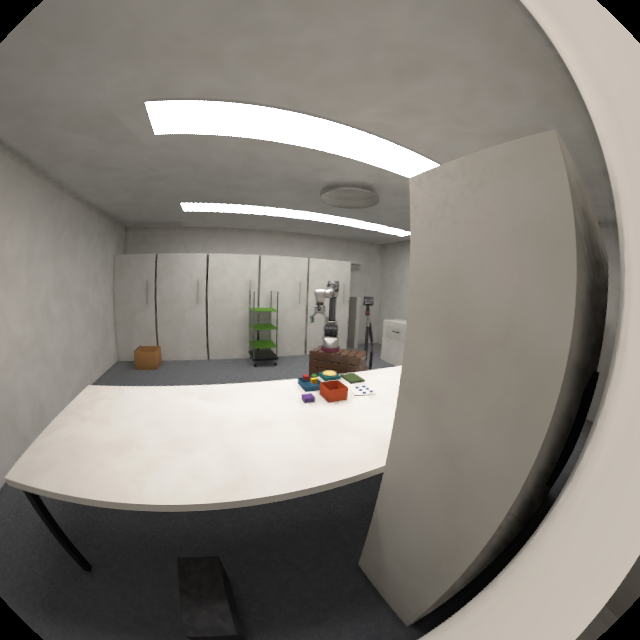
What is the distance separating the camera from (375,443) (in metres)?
1.123

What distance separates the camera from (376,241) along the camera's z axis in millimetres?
6207

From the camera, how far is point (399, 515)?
2.387 ft

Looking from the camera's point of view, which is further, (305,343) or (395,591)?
(305,343)

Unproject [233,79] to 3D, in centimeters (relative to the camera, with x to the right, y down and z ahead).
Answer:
(-49.8, -138.4, 93.9)

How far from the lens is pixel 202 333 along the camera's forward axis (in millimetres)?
4530

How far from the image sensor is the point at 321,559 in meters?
0.991

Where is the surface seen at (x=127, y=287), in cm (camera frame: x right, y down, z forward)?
(-361.5, -61.0, 381.2)

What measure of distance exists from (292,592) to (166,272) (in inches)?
191.68

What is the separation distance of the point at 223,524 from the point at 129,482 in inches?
34.36

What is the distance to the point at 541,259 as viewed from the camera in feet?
1.189

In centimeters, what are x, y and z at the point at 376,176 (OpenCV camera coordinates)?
(60.3, -153.2, 238.0)

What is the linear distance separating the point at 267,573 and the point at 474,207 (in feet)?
5.910

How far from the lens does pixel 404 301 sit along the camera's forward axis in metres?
5.834

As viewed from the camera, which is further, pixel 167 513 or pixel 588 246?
pixel 167 513

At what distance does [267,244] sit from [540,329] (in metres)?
5.533

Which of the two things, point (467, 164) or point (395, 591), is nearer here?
point (467, 164)

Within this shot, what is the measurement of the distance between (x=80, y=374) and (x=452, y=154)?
503.0cm

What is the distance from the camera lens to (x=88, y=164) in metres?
1.408

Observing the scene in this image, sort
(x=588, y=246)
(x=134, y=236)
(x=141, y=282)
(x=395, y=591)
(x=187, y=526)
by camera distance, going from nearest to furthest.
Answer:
1. (x=588, y=246)
2. (x=395, y=591)
3. (x=187, y=526)
4. (x=141, y=282)
5. (x=134, y=236)

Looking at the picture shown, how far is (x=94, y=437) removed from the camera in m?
0.817

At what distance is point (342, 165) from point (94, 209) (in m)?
3.701

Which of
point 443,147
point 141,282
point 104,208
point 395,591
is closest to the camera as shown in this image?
point 395,591
